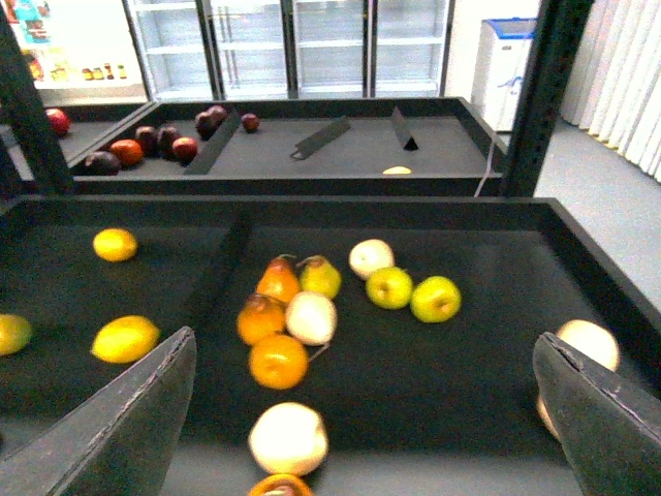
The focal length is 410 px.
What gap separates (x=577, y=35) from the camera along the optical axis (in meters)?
0.738

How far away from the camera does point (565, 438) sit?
8.9 centimetres

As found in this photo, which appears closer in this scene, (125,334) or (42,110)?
(125,334)

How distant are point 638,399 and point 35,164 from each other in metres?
1.209

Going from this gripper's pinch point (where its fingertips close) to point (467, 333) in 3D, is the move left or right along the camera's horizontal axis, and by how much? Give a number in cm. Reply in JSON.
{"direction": "right", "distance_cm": 20.9}

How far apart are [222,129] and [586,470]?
5.014ft

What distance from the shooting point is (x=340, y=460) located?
1.569 ft

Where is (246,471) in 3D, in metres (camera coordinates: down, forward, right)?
(0.251, 0.468, -0.097)

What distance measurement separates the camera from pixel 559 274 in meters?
0.766

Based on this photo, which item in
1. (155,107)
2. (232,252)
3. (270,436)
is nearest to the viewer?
(270,436)

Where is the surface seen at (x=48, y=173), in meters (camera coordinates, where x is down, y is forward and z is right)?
(-0.195, 0.991, -0.688)

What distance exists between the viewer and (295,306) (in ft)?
2.084

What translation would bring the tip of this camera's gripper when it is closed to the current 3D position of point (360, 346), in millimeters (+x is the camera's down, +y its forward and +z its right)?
(122, 533, 38)

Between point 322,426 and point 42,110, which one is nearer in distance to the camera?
point 322,426

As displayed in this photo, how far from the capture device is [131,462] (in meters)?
0.073

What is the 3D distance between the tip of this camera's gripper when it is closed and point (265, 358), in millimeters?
473

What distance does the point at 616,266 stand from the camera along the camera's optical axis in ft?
2.307

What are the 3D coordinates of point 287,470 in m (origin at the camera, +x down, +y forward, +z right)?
(0.228, 0.429, -0.045)

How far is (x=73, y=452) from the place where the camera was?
6.2cm

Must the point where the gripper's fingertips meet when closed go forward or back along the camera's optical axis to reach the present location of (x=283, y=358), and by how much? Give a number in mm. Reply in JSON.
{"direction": "forward", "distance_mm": 448}

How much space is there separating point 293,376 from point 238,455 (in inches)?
4.57

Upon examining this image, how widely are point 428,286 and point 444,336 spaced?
0.273ft

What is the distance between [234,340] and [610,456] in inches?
24.13

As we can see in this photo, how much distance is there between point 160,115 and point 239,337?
57.72 inches

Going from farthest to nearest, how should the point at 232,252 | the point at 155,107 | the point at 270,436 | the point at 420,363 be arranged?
the point at 155,107 → the point at 232,252 → the point at 420,363 → the point at 270,436

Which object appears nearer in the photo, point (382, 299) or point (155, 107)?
point (382, 299)

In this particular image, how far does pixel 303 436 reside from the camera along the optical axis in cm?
44.0
